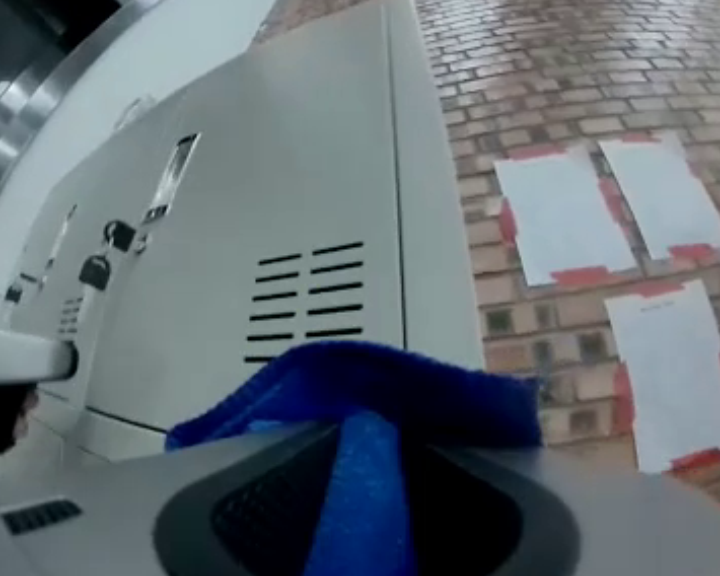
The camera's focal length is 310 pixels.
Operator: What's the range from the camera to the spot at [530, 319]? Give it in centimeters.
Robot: Somewhere near 47 cm.
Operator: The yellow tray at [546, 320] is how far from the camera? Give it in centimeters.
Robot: I can't find the yellow tray in this picture.
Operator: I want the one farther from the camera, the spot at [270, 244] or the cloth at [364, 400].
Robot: The spot at [270, 244], by depth.
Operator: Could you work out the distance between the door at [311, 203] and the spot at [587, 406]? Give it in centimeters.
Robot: About 49 cm apart.
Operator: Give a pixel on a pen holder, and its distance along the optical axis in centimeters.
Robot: The camera can't see the pen holder from here.
